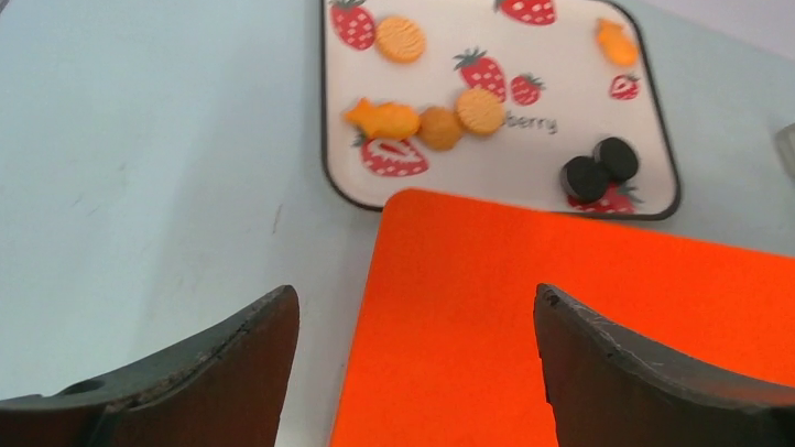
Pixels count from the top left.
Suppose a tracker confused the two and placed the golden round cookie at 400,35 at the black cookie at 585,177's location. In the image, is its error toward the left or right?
right

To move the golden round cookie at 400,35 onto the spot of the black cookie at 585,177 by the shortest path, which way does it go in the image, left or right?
right

